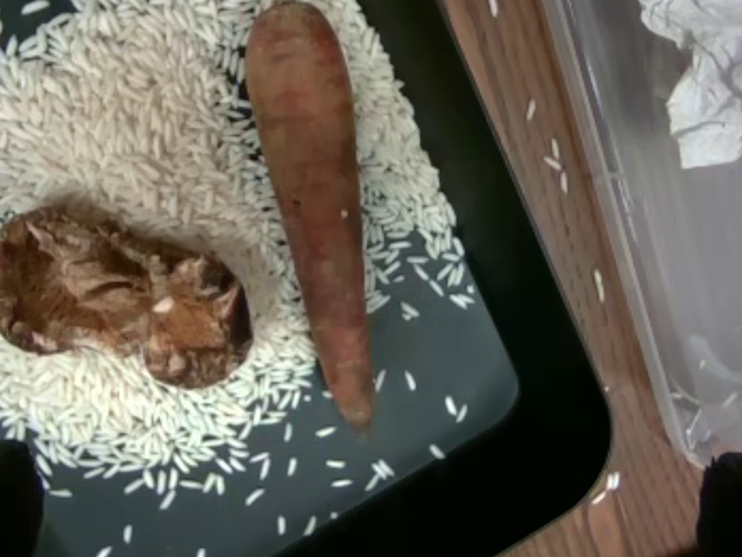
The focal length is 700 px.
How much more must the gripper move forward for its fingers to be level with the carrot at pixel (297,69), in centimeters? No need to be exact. 10
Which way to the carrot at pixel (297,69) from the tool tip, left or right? left
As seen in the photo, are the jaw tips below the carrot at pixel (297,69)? yes
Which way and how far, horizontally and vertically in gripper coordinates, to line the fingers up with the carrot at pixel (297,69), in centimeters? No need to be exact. left 2, then up 3
